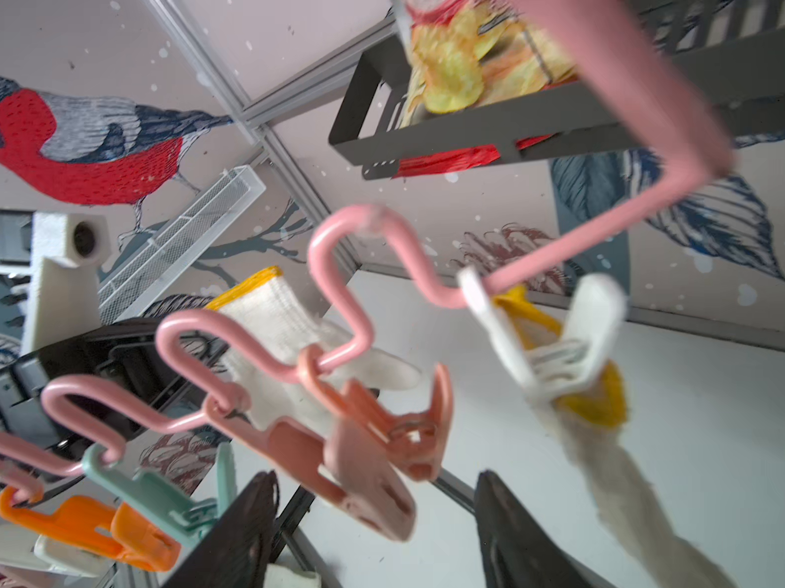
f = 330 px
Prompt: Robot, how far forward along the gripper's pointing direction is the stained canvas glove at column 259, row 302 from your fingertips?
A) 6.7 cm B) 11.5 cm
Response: B

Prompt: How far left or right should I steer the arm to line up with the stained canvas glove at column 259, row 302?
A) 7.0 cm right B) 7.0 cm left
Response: B

